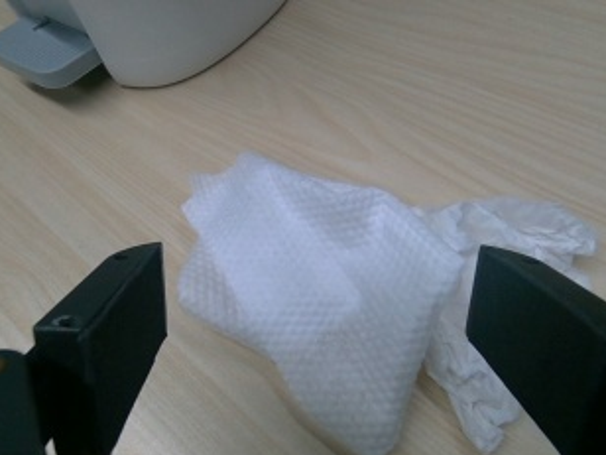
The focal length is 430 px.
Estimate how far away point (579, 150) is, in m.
0.211
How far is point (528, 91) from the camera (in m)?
0.236
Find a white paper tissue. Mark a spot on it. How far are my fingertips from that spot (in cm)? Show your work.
Where the fingertips would meet: at (308, 261), depth ≈ 11.2 cm
White paper tissue: at (329, 270), depth ≈ 16.9 cm
Ahead = object depth - fingertip depth = 16.9 - 11.2 = 5.7 cm
Right of the fingertips ≈ 1.3 cm
Down from the fingertips ≈ 0.7 cm
Total distance = √(ahead² + right² + down²) = √(5.7² + 1.3² + 0.7²) = 5.9 cm
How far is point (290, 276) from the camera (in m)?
0.168
